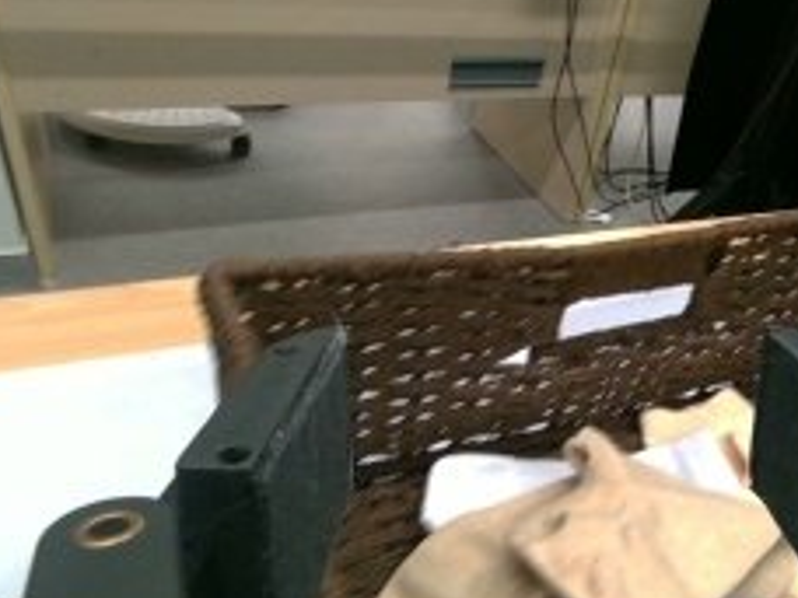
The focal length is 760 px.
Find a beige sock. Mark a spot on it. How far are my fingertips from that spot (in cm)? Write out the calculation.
Where the fingertips would meet: at (538, 389), depth ≈ 11.4 cm
Beige sock: at (645, 543), depth ≈ 26.5 cm
Ahead = object depth - fingertip depth = 26.5 - 11.4 = 15.1 cm
Right of the fingertips ≈ 5.1 cm
Down from the fingertips ≈ 6.4 cm
Distance = sqrt(ahead^2 + right^2 + down^2) = sqrt(15.1^2 + 5.1^2 + 6.4^2) = 17.2 cm
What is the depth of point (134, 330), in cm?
43.3
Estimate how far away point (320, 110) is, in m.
2.256
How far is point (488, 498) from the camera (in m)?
0.325
